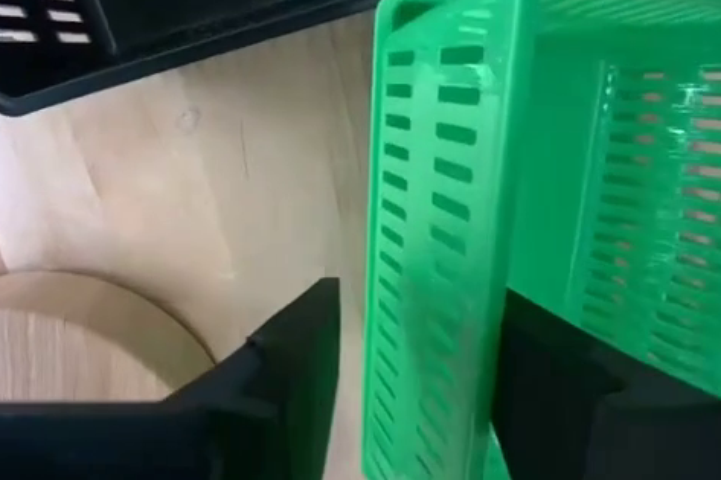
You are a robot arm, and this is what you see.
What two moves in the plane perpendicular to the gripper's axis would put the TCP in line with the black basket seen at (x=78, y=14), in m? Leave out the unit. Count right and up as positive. -0.11, 0.06
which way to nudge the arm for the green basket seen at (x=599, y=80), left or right right
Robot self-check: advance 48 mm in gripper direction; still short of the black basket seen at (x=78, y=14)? yep
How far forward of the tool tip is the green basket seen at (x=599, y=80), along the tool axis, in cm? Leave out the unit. 7
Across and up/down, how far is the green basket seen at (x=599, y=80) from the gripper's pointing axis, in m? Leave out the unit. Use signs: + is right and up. 0.07, 0.04
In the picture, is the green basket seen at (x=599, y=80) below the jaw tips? nope
